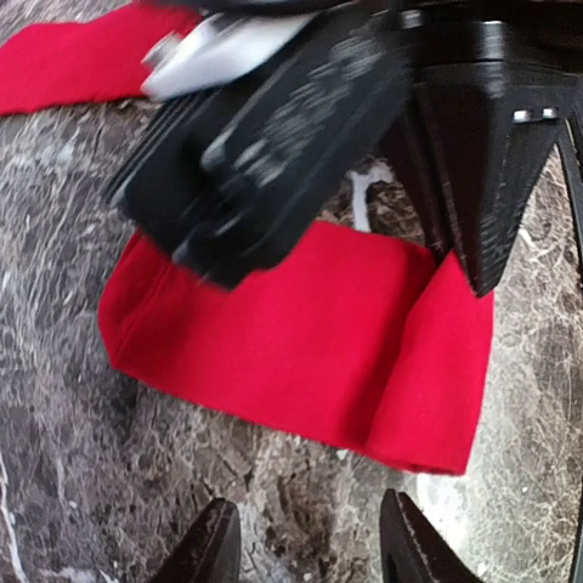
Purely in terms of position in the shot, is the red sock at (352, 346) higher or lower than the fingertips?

higher

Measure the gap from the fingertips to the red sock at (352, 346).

6.3 centimetres

